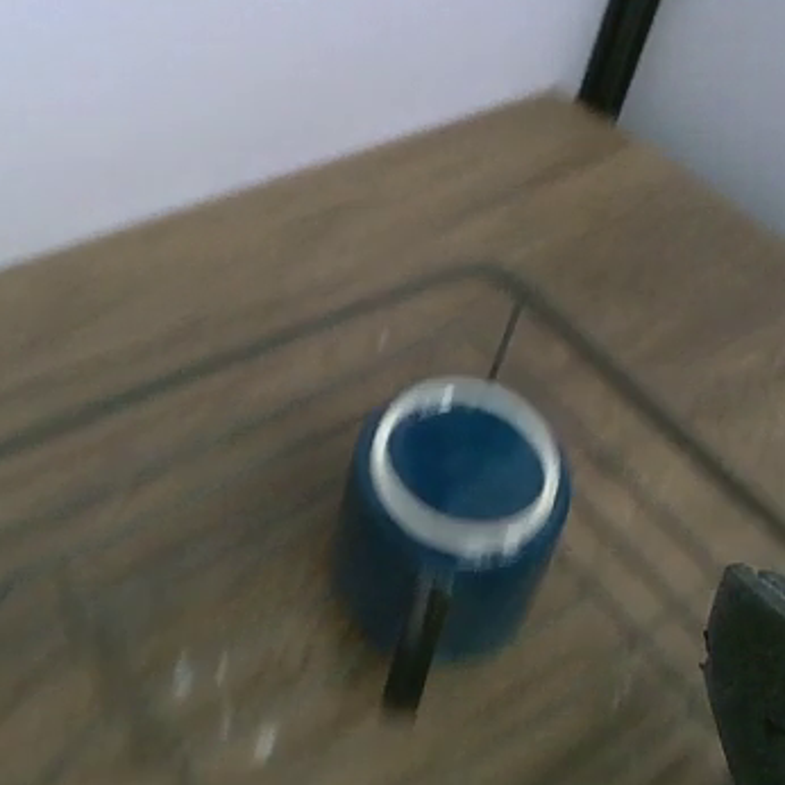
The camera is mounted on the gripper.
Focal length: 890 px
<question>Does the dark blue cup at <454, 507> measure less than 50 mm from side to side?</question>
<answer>no</answer>
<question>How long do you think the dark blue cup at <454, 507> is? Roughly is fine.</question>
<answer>I'd put the dark blue cup at <454, 507> at 12 cm.</answer>
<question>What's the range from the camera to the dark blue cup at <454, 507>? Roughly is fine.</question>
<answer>The camera is 32 cm from the dark blue cup at <454, 507>.</answer>
